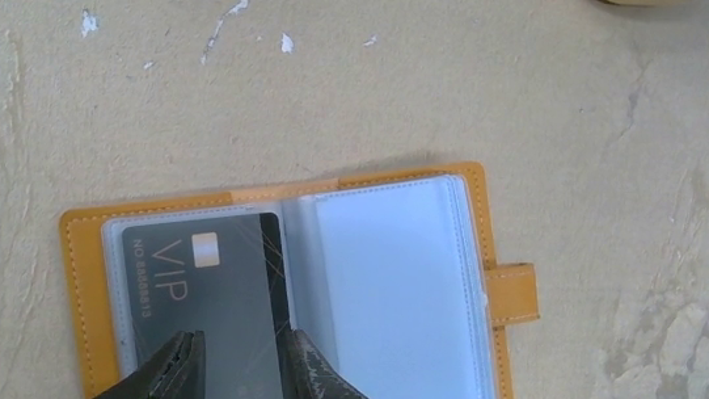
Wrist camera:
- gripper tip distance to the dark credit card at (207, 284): 4.2 cm
